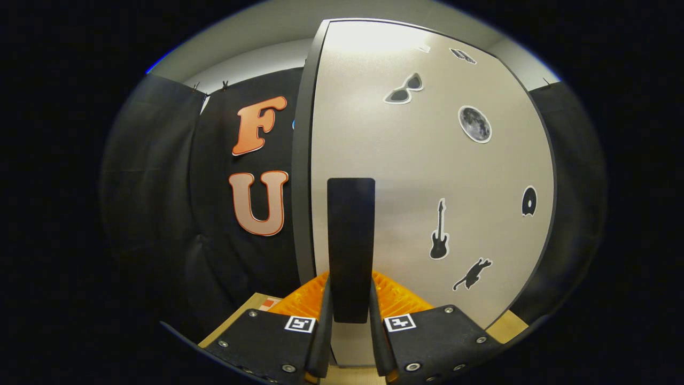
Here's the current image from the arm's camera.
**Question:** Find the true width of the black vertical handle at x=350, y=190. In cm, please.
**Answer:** 2.8

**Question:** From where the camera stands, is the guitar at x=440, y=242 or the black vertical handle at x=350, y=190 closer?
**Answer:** black vertical handle

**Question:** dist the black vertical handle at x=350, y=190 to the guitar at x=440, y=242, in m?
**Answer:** 0.107

